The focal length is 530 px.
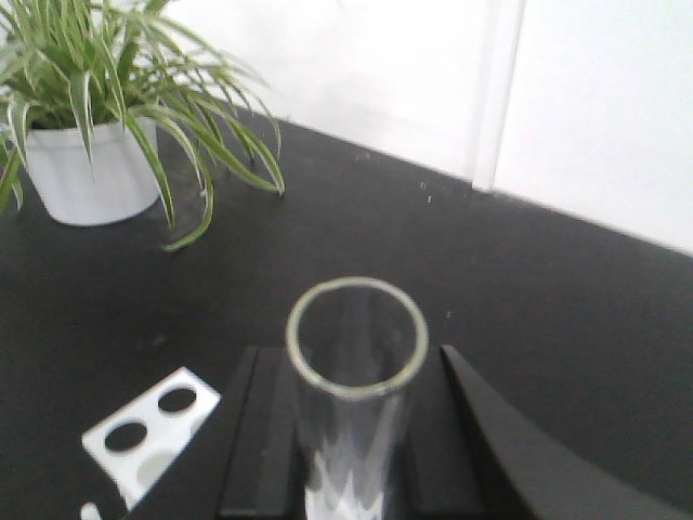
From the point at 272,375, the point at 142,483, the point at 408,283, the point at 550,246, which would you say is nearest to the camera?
the point at 272,375

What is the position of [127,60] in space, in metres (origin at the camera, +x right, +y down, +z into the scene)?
(-0.231, -0.194, 0.574)

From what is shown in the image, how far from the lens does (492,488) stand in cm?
7.6

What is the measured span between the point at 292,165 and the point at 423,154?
20.1 centimetres

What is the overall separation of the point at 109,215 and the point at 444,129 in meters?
0.463

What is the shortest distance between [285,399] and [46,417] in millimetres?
414

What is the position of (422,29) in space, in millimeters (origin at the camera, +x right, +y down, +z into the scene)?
(105, -287, 727)

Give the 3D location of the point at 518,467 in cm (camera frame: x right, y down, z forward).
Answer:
(2.4, 3.1, 7.4)

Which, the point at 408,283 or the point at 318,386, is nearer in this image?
the point at 318,386

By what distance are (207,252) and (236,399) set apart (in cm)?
54.3

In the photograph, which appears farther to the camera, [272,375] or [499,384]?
[499,384]

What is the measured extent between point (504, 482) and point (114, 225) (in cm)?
67.1

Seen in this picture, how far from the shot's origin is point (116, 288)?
56.3 centimetres

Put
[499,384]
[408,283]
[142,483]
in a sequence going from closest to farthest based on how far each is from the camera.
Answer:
1. [142,483]
2. [499,384]
3. [408,283]

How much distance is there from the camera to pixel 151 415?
0.316 m

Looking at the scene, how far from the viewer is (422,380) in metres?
0.102

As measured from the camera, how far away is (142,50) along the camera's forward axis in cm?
60.4

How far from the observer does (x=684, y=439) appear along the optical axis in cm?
41.5

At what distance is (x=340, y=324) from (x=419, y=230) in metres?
0.580

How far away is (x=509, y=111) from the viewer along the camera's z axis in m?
0.696

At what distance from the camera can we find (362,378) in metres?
0.096

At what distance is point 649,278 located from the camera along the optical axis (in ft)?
1.920

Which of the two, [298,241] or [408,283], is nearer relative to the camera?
[408,283]
